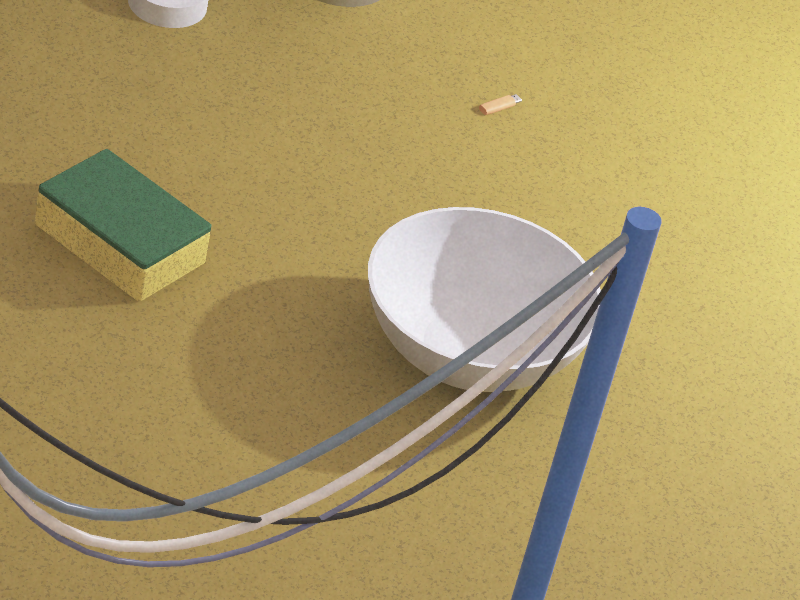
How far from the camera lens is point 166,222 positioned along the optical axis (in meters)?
1.990

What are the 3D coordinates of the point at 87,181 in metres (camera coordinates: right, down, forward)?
(-0.215, -0.082, 2.007)

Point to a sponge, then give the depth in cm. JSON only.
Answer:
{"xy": [122, 224], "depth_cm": 198.0}

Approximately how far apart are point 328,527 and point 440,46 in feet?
1.747

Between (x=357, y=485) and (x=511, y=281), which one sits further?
(x=511, y=281)

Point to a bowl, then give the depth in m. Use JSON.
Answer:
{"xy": [472, 291], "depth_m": 2.033}

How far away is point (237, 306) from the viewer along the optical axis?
1.994 metres

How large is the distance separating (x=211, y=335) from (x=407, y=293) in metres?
0.142

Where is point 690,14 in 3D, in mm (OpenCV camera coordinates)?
(234, -230, 2348)

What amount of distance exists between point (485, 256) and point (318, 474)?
9.20 inches

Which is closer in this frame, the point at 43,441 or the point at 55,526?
the point at 55,526

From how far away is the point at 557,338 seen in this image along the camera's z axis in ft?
6.559

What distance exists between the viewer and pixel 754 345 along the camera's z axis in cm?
206.0

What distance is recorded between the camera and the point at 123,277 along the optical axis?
1976 mm

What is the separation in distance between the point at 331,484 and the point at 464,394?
83mm

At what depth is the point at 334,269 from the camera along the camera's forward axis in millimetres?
2040

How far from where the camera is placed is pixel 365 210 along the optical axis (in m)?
2.094

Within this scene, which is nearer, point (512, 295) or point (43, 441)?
point (43, 441)

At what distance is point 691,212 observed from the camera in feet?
7.082
